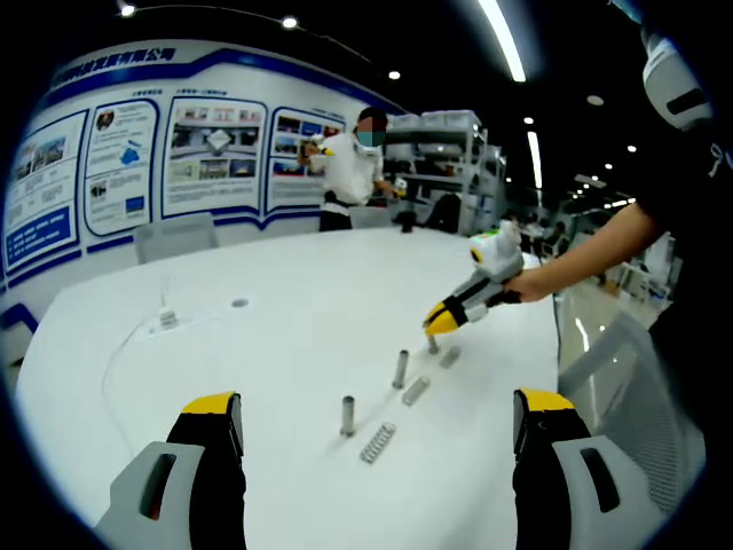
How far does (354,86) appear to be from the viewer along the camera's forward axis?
2.30 meters

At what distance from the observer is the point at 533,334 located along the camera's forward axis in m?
0.45

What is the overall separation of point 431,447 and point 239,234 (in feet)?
7.51

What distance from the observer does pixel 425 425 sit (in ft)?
0.80

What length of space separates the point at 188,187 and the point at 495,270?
2.16 meters

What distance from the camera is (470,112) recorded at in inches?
73.60

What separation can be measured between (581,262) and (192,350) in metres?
0.61

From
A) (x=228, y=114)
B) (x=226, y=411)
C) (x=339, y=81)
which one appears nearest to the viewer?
(x=226, y=411)

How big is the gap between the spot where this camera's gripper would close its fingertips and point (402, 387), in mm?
210

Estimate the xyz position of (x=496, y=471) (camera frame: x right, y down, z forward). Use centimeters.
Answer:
(13.0, 20.2, 17.2)

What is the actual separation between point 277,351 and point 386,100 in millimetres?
3649

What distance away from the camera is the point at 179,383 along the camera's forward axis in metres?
0.23

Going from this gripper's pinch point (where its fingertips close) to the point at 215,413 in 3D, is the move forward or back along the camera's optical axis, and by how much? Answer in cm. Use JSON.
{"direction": "back", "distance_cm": 4.5}

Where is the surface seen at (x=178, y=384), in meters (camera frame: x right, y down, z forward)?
(-0.267, 0.142, 0.229)

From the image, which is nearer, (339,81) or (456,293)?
(456,293)

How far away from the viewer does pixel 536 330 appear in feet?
1.52

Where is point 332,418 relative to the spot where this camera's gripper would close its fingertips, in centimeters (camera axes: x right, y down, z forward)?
(-5.0, 10.0, 12.9)

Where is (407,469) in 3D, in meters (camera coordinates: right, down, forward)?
(0.034, 0.188, 0.187)

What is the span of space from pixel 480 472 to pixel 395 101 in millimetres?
4008

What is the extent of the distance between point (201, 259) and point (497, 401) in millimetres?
947

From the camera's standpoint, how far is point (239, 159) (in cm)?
172.2

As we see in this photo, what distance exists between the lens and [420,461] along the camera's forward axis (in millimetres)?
196

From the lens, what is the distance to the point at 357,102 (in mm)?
2455

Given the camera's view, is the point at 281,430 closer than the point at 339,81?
Yes

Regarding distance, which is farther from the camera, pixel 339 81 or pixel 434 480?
pixel 339 81

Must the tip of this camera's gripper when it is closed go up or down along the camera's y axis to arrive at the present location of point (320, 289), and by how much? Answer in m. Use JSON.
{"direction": "up", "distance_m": 0.037}

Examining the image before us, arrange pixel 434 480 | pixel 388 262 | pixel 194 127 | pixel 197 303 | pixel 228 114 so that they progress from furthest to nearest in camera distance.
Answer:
pixel 228 114 > pixel 194 127 > pixel 388 262 > pixel 197 303 > pixel 434 480
